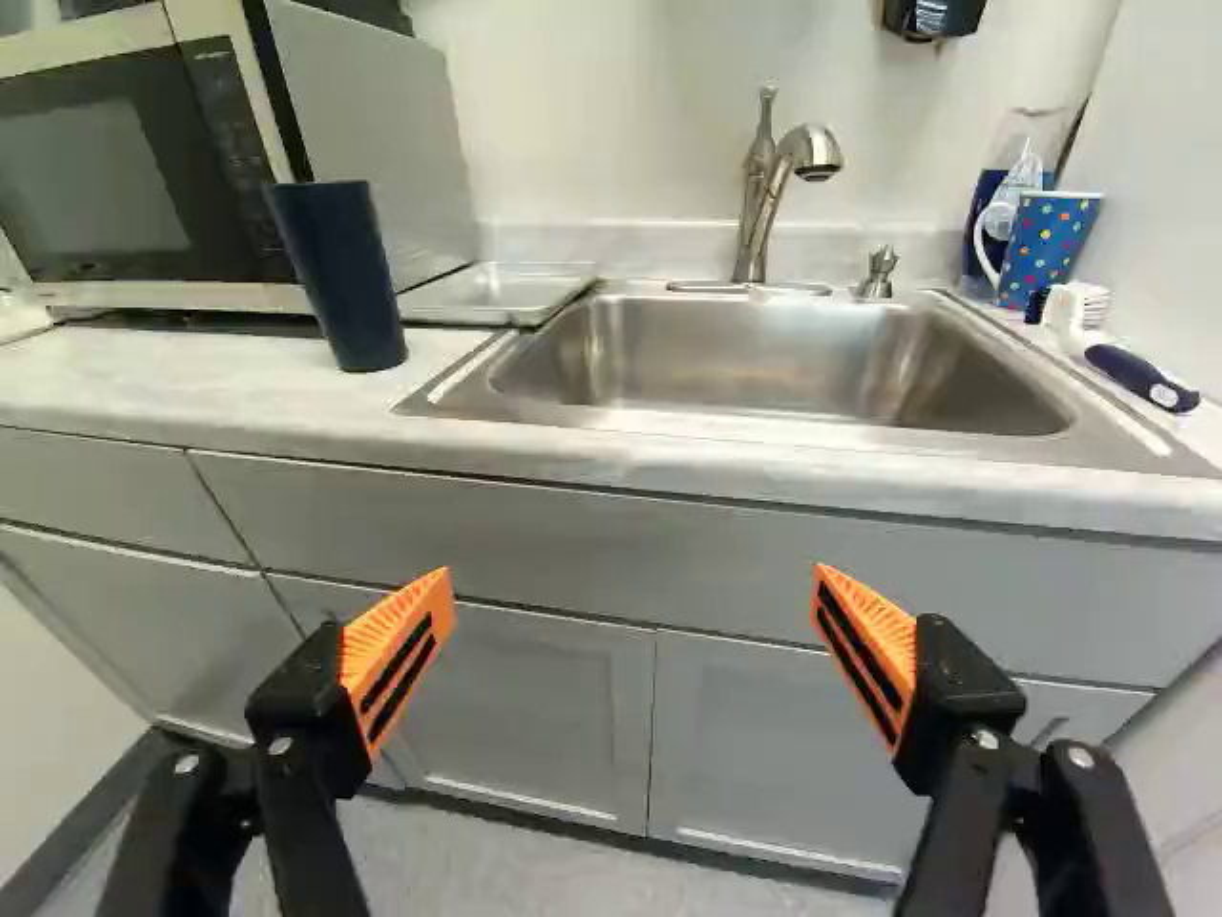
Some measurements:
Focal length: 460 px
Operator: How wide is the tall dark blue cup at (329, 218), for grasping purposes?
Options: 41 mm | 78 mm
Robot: 78 mm
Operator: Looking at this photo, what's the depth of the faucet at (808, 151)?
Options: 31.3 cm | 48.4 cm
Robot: 48.4 cm
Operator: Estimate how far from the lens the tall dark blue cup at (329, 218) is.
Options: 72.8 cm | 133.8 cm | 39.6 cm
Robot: 39.6 cm
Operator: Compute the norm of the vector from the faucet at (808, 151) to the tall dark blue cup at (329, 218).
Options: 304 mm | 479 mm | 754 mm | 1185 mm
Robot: 479 mm
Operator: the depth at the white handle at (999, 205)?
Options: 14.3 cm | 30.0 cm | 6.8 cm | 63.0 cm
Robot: 63.0 cm
